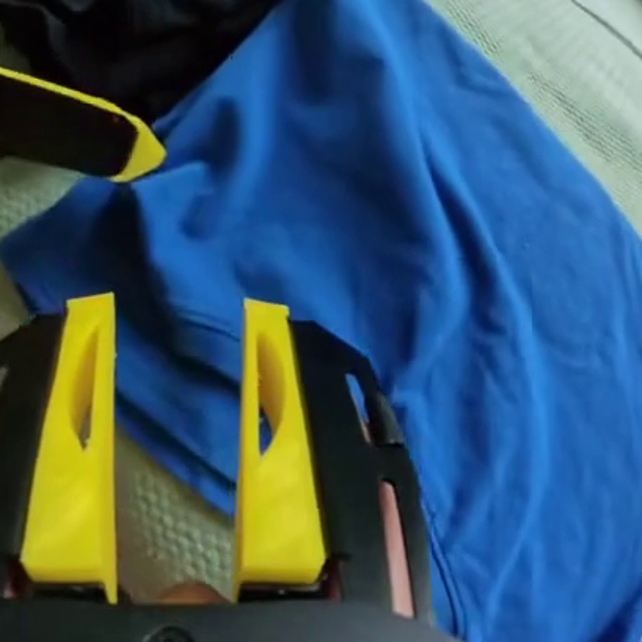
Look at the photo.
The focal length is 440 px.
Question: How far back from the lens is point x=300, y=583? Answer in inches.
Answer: About 2.5 in

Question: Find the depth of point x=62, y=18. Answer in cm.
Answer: About 19.7 cm

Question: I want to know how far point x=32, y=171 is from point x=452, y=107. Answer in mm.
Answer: About 277 mm

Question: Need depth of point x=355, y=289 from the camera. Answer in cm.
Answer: About 23.9 cm

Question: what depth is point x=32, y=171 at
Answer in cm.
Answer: About 22.5 cm

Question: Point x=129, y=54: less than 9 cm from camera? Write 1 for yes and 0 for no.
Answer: 0

